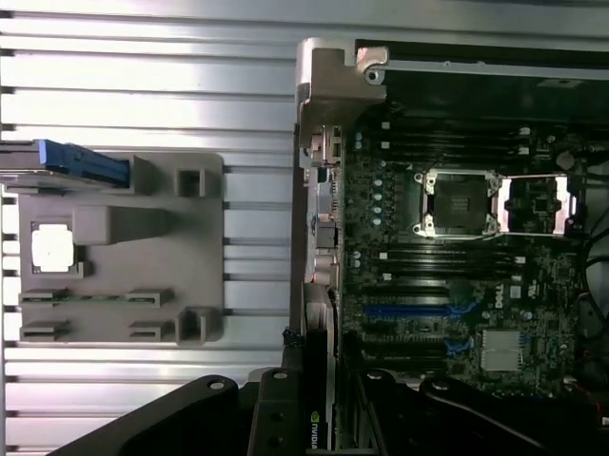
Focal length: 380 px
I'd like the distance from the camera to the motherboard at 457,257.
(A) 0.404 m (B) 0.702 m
A

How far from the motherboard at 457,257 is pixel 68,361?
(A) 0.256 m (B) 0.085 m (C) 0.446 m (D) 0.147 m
C

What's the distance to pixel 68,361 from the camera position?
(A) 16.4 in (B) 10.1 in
A

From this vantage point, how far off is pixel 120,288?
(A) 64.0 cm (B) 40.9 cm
B

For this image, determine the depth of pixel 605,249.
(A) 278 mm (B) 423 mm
B

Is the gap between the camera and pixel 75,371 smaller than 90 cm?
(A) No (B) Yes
B

